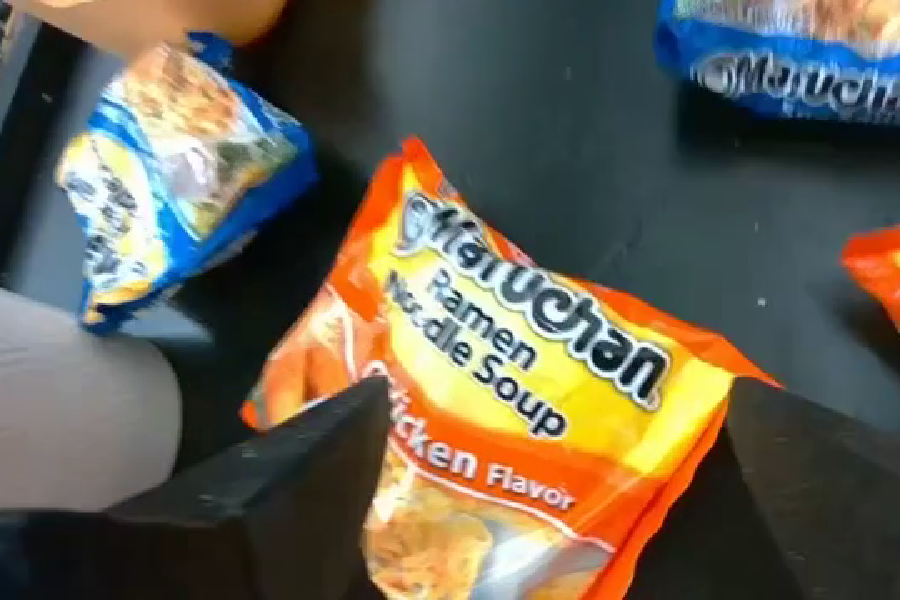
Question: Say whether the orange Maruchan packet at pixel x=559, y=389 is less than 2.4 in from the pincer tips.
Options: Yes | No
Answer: Yes

